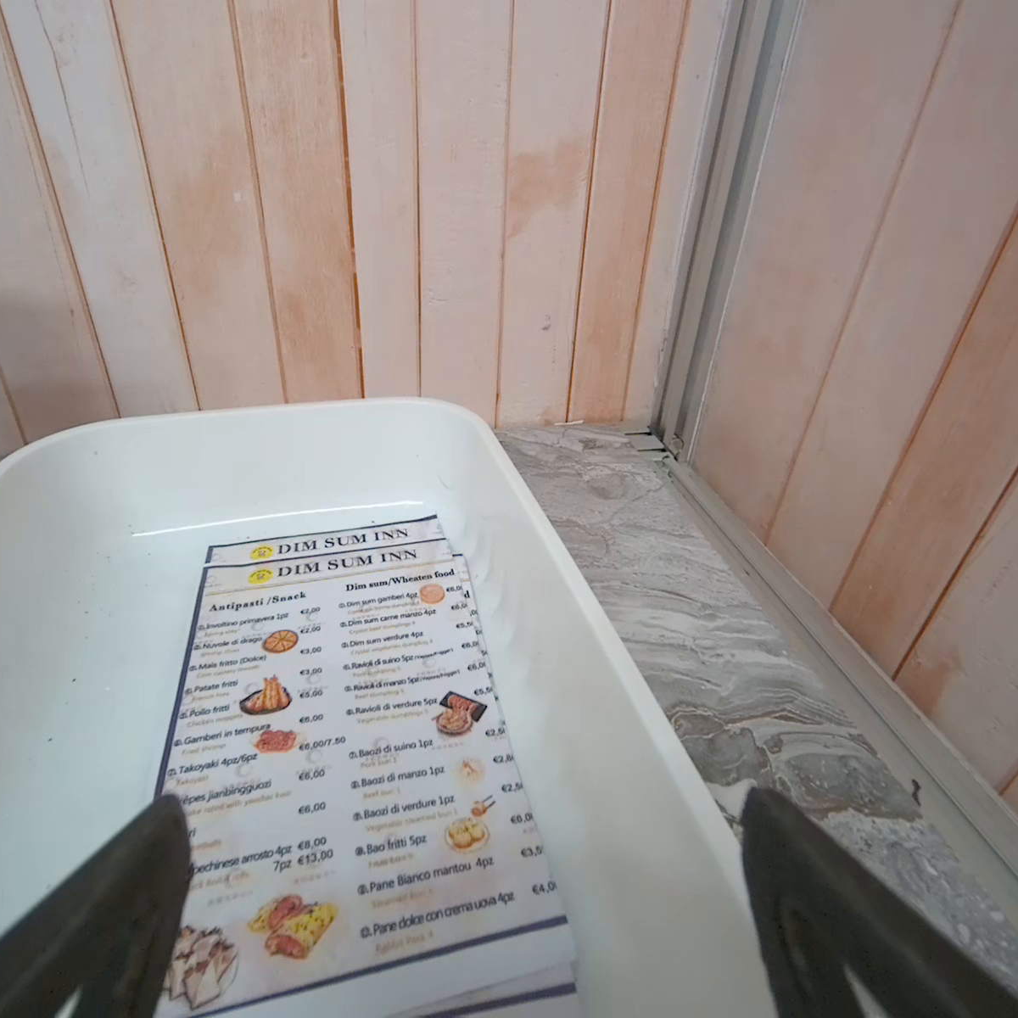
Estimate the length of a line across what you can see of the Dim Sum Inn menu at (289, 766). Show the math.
Physical span ≈ 14.2 cm
Opposite edges: (161, 768), (514, 765)
Span in the image = sqrt((514 - 161)^2 + (768 - 765)^2) = 353 px
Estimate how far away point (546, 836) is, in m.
0.207
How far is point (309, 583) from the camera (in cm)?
32.3
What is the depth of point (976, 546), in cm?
27.7
